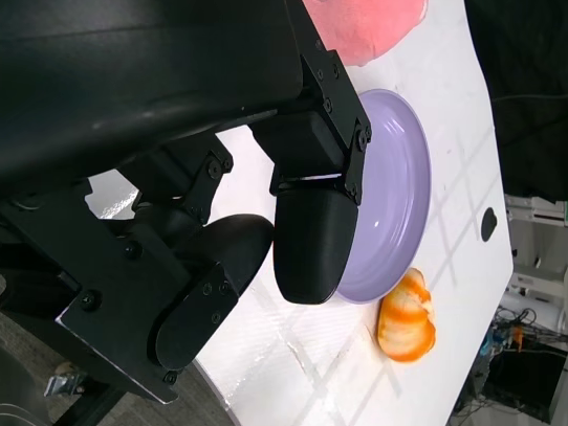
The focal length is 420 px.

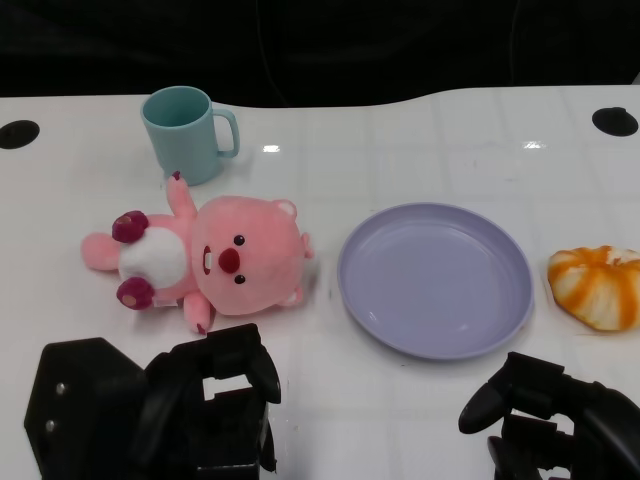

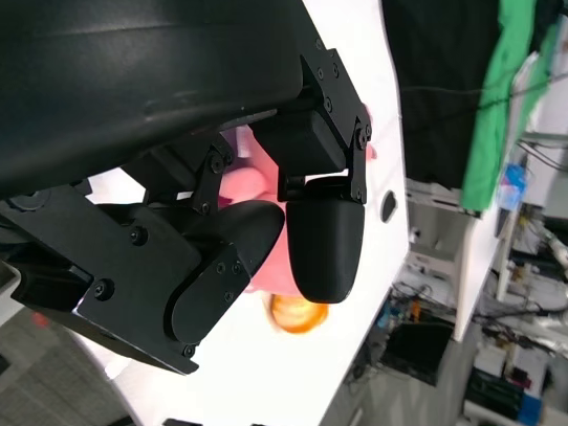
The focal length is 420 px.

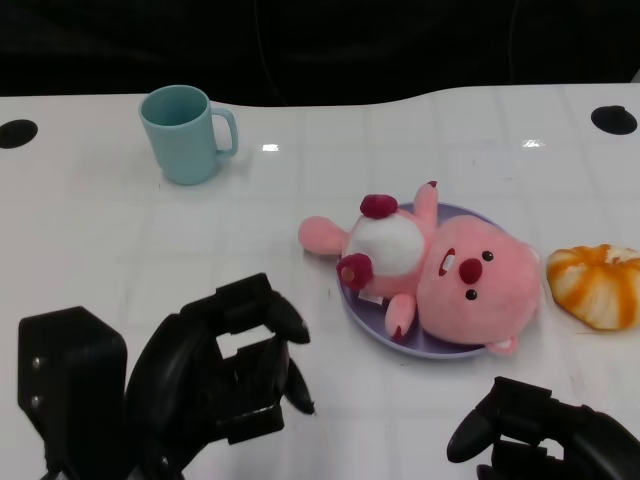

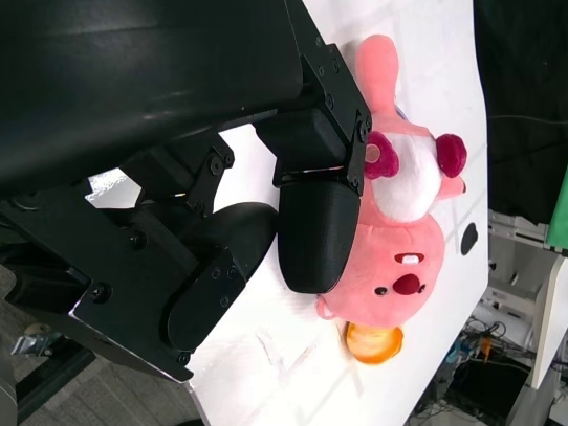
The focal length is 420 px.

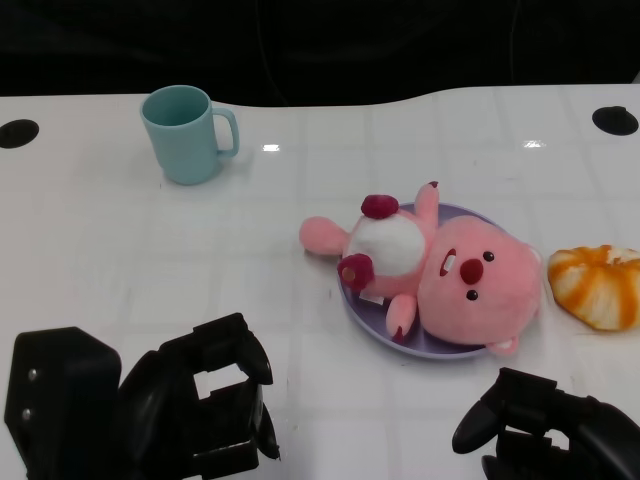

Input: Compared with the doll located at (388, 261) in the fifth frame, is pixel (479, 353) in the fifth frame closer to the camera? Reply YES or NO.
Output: NO
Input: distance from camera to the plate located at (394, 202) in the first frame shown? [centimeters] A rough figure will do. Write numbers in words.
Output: forty-five centimetres
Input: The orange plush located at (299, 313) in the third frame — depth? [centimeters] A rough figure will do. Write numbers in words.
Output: forty-seven centimetres
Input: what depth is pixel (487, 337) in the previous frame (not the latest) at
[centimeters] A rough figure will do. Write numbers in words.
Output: two hundred fifty-six centimetres
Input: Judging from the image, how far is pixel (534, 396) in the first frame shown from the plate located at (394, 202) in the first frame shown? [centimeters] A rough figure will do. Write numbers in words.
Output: two hundred forty-three centimetres
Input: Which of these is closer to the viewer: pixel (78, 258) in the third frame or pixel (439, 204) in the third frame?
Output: pixel (78, 258) in the third frame
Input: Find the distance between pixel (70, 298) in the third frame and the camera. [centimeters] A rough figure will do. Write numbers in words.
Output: eight centimetres
